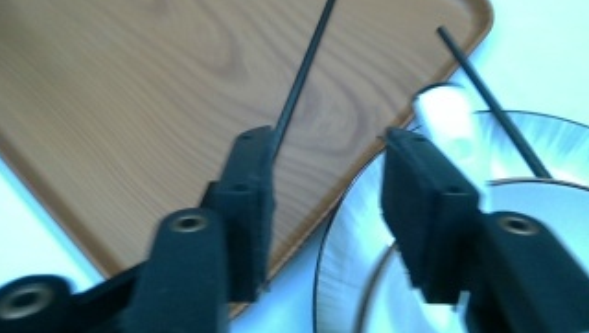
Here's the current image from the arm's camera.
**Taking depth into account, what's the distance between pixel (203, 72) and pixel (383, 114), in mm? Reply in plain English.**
The segment joining pixel (203, 72) and pixel (383, 114) has a length of 105 millimetres.

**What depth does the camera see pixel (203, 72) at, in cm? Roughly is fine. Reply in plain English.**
The range from the camera to pixel (203, 72) is 23 centimetres.

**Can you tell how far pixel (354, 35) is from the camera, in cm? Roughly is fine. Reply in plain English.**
Pixel (354, 35) sits 24 centimetres from the camera.

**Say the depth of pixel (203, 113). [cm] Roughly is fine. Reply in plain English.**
The z-distance from the camera to pixel (203, 113) is 22 centimetres.

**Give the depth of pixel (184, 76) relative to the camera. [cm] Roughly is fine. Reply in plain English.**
The estimated depth of pixel (184, 76) from the camera is 23 centimetres.

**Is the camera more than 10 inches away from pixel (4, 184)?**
no

